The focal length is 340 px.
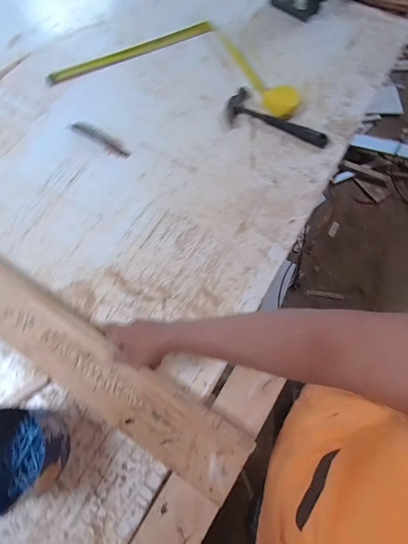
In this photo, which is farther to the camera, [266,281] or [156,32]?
[156,32]

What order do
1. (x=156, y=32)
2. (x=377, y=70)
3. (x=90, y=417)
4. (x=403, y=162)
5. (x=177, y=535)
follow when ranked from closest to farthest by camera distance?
(x=177, y=535) < (x=90, y=417) < (x=377, y=70) < (x=156, y=32) < (x=403, y=162)

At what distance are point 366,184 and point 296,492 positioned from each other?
158.1 centimetres

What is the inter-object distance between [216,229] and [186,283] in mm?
132

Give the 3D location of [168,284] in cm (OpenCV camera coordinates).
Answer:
(-7.0, 2.5, 65.3)

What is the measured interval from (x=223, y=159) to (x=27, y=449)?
2.153 ft

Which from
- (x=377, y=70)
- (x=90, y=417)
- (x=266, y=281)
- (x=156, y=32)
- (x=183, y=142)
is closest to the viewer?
(x=90, y=417)

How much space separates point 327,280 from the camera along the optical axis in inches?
60.15

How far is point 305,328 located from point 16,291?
53.8 centimetres

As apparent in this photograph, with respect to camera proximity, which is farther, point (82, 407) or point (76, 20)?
point (76, 20)

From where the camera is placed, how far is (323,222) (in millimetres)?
1587

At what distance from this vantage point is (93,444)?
550 millimetres

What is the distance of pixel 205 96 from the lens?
2.673ft

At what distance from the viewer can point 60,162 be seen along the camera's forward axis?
29.40 inches

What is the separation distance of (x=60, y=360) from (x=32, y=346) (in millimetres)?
56

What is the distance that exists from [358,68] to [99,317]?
897 mm

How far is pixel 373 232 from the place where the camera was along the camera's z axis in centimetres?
158.8

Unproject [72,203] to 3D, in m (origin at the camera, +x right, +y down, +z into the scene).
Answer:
(-0.277, -0.145, 0.710)

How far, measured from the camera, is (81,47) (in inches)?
35.25

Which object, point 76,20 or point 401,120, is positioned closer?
point 76,20

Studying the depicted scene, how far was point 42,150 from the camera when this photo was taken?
755mm

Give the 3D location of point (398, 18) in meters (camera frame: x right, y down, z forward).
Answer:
(0.549, -0.713, 0.951)

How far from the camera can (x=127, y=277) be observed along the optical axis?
650mm
